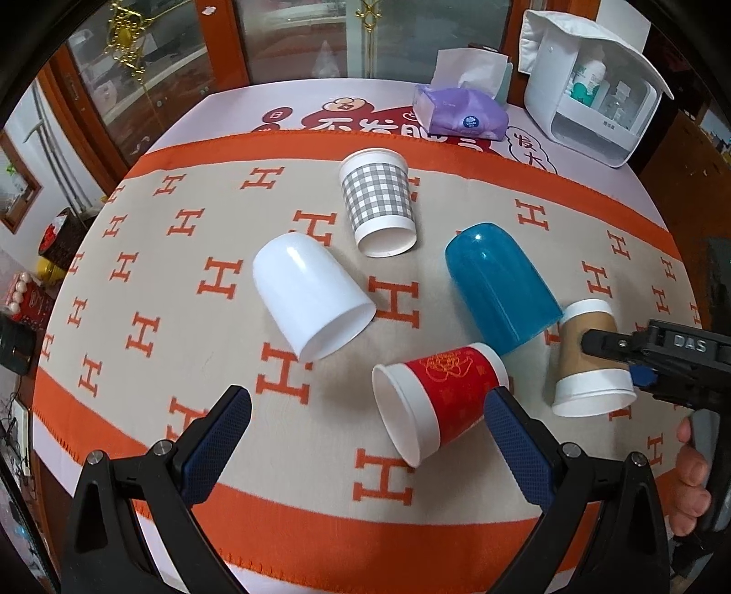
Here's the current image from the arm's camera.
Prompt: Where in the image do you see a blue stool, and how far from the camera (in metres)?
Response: I'd need a view that shows the blue stool, and this one doesn't.

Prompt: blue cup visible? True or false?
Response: True.

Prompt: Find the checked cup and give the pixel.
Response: (379, 204)

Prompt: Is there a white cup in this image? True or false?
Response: True.

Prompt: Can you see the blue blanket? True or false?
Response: False.

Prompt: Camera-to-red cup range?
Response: The distance from the camera to the red cup is 0.149 m.

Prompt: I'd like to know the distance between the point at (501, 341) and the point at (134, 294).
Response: The point at (501, 341) and the point at (134, 294) sit about 0.378 m from each other.

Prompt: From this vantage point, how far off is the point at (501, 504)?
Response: The camera depth at the point at (501, 504) is 0.170 m.

